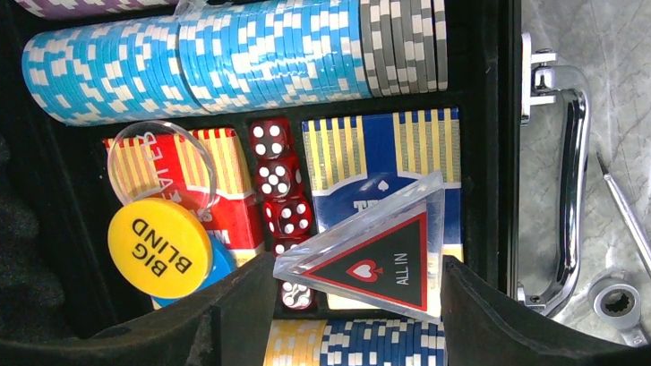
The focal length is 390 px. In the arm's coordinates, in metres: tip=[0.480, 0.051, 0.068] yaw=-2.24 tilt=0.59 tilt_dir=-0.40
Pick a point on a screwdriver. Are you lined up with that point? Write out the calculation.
Screwdriver: at (630, 219)
Where the gripper would land: (358, 261)
Offset right in the picture ≈ 0.117 m
Offset up in the picture ≈ 0.005 m
Picture right, in the arm's axes = (cos(yaw), sin(yaw)) = (cos(-2.24), sin(-2.24)) = (-0.620, -0.784)
Picture up, in the arm's axes = (-sin(yaw), cos(yaw)) = (0.784, -0.620)
Move = offset right × picture right + offset up × picture up = 0.117 × (-0.620, -0.784) + 0.005 × (0.784, -0.620) = (-0.069, -0.095) m
Goal = tip + move = (0.480, 0.051) + (-0.069, -0.095) = (0.411, -0.044) m
Length of the move = √((-0.069)² + (-0.095)²) = 0.117 m
Lined up (within 0.02 m)? 0.117 ≥ 0.02, so no
